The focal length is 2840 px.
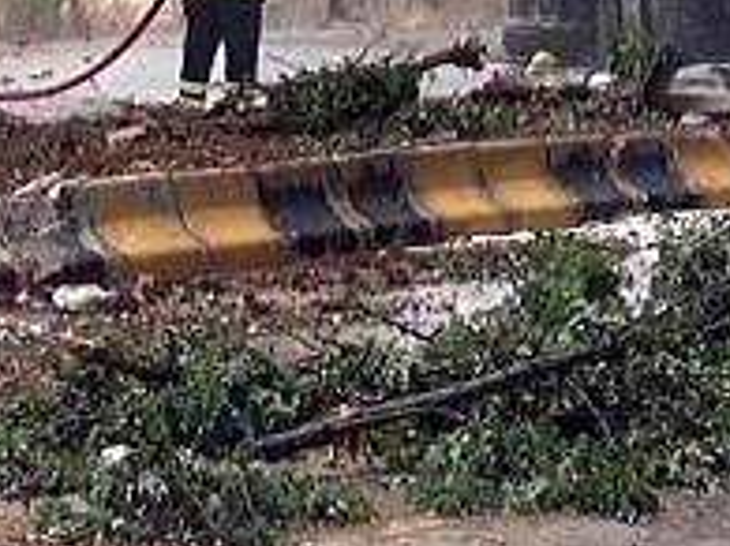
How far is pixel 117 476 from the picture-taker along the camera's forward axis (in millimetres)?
5946

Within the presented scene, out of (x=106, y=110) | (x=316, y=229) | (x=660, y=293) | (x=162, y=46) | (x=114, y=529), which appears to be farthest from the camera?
(x=162, y=46)

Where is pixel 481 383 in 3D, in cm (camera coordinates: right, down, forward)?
(26, 25, 649)

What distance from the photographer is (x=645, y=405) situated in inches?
259

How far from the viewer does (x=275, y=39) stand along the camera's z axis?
2213 cm

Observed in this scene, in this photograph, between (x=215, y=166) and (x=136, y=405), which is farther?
(x=215, y=166)

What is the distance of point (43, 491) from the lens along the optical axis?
6.09 metres

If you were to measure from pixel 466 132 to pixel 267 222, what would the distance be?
156 centimetres

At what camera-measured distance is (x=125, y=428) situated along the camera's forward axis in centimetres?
630

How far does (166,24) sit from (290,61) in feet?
16.8

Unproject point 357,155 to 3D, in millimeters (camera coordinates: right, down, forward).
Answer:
(-26, -409, 9891)

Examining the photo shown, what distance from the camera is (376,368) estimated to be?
6.80 m

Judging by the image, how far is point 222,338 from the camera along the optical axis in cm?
767

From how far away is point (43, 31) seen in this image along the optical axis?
22.7 metres

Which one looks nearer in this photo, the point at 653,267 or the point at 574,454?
the point at 574,454

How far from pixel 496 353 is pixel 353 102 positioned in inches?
155

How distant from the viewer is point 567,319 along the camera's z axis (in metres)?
7.08

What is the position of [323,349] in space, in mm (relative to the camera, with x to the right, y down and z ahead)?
(-104, 195, 7316)

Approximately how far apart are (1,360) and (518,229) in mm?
2970

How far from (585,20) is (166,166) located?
817 centimetres

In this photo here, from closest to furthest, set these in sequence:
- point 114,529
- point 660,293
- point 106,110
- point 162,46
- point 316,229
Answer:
point 114,529, point 660,293, point 316,229, point 106,110, point 162,46

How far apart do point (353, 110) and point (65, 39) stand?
1218cm

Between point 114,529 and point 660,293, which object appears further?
point 660,293
